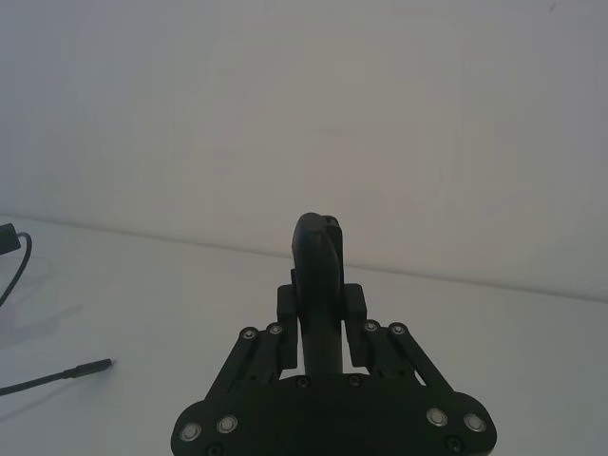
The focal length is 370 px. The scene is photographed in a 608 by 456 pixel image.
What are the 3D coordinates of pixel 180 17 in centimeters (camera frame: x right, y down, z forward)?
(-14.6, -24.6, 43.2)

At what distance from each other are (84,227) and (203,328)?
0.33 metres

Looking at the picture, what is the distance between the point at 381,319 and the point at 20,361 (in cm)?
37.7

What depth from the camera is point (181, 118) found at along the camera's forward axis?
1.602ft

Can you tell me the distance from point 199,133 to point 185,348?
27.2 centimetres

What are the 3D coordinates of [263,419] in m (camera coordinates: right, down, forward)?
(-0.012, 0.053, 0.102)

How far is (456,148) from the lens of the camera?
421 millimetres

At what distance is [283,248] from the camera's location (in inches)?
21.50

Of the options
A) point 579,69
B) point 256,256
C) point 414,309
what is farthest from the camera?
point 256,256

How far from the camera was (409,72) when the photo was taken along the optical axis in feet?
1.30

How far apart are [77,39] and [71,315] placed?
0.35 metres

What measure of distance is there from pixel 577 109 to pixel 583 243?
16.5cm

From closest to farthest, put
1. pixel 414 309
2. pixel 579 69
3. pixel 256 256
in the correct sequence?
1. pixel 579 69
2. pixel 414 309
3. pixel 256 256

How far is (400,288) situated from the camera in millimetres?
478

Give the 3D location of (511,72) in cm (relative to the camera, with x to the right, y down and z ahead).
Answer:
(20.7, -15.7, 37.2)

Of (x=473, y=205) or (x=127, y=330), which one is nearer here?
(x=127, y=330)

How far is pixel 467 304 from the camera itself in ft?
1.50

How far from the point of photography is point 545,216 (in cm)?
43.6

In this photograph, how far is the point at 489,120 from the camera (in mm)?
399

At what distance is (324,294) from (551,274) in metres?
0.44

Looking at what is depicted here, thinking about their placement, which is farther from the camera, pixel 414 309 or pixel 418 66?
pixel 414 309

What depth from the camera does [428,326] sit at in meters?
0.42

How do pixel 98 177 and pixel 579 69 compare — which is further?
pixel 98 177
